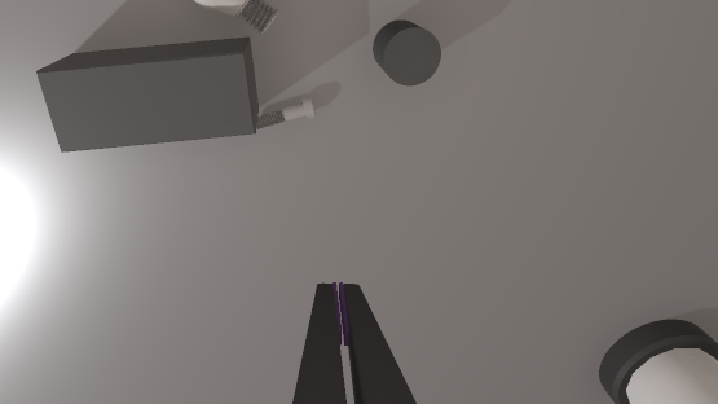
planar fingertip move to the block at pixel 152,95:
Left: 3.3 in / up: 1.3 in.
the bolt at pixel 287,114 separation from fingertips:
6.5 in.
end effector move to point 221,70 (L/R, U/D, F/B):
Left: 2.0 in / up: 1.7 in / forward: 4.8 in.
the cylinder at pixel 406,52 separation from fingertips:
6.2 in.
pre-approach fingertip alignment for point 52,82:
Left: 5.2 in / up: 1.5 in.
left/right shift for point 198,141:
Left: 3.0 in.
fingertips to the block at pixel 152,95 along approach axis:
4.8 in.
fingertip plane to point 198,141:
6.8 in.
